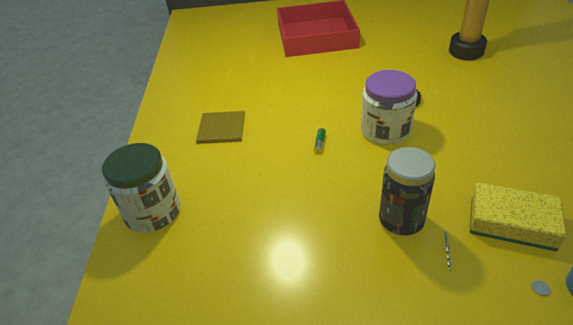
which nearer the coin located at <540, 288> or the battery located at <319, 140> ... the coin
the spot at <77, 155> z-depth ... 196.6 centimetres
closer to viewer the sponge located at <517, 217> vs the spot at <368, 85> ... the sponge located at <517, 217>
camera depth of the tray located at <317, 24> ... 106.2 centimetres
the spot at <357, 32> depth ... 93.8 centimetres
